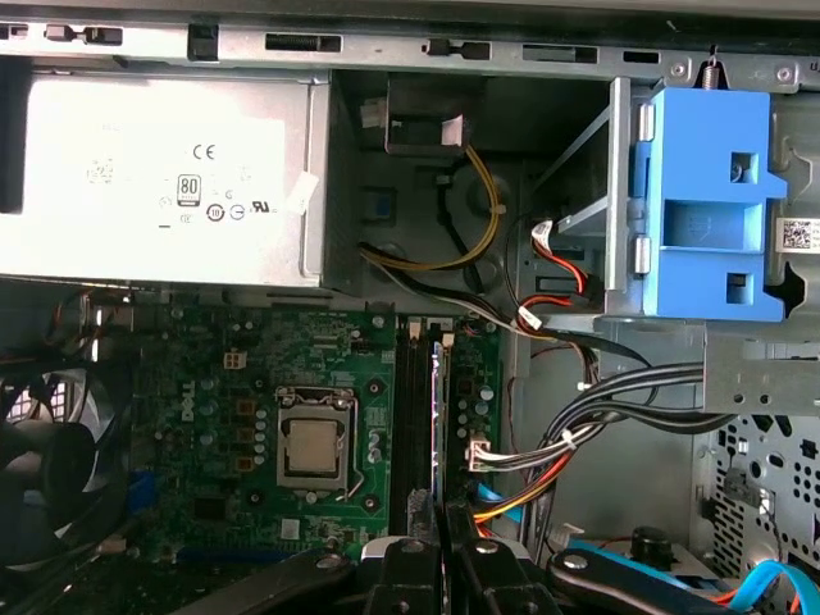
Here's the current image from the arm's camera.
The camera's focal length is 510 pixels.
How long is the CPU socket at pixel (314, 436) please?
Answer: The maximum extent of the CPU socket at pixel (314, 436) is roughly 65 millimeters.
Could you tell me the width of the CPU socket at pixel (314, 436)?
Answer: To grasp the CPU socket at pixel (314, 436), the gripper must open about 46 millimeters.
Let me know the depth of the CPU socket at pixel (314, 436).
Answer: Seen from the camera, the CPU socket at pixel (314, 436) lies at a depth of 323 millimeters.
